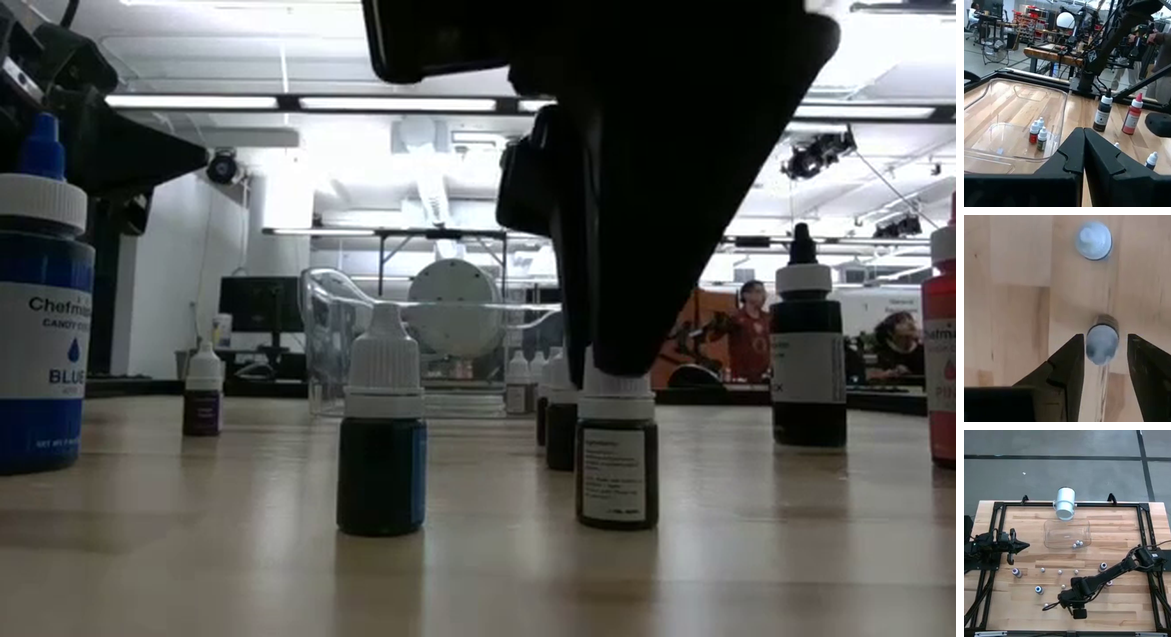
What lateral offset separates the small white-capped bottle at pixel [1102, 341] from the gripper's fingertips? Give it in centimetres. 0.3 to the left
